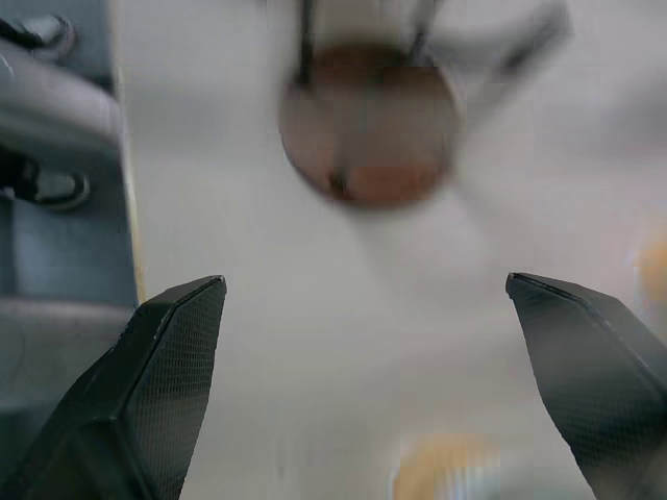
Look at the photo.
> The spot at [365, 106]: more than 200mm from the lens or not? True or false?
true
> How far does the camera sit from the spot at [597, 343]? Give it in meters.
About 0.071m from the camera.
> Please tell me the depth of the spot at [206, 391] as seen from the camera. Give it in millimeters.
That's 87mm.
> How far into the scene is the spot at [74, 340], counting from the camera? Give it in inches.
14.6in or so.
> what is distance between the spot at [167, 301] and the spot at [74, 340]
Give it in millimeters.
Straight line: 363mm.
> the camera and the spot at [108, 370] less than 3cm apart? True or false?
false
